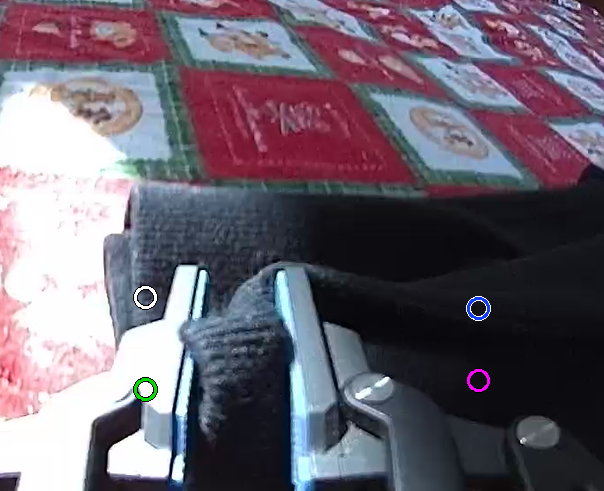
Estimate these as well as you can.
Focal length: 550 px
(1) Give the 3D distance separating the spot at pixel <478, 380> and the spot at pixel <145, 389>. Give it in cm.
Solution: Roughly 8.9 cm
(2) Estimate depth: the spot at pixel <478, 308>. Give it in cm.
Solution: Roughly 13.8 cm
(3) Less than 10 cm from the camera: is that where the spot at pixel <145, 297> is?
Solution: No
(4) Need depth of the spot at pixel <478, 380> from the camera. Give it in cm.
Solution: Roughly 13.5 cm
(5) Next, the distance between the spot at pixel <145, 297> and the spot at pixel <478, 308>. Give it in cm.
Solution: Roughly 8.6 cm
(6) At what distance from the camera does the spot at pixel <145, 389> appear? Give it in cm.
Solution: Roughly 8.0 cm
